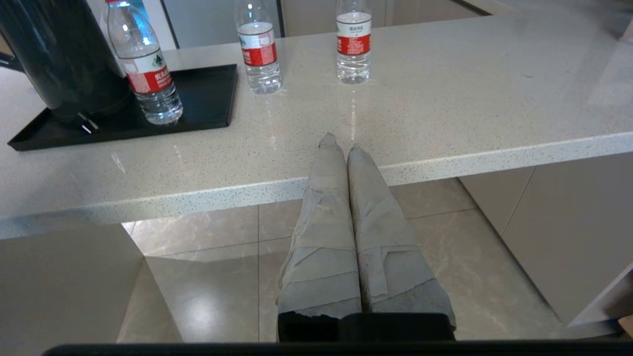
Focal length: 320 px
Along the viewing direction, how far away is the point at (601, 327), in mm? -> 1064 millimetres
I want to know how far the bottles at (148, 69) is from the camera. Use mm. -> 487 millimetres
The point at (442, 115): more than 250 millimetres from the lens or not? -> yes
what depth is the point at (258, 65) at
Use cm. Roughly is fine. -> 58 centimetres
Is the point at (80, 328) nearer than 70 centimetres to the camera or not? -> no
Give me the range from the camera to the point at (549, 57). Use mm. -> 669 millimetres
